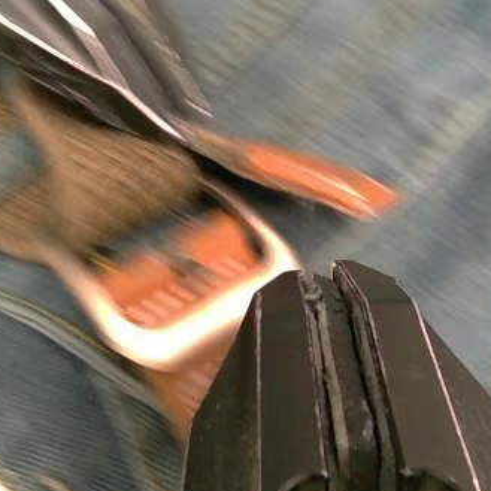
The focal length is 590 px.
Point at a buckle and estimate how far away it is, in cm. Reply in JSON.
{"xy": [166, 309], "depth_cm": 10.0}
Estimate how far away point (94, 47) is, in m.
0.110
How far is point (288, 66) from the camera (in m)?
0.158
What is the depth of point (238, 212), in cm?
11.0
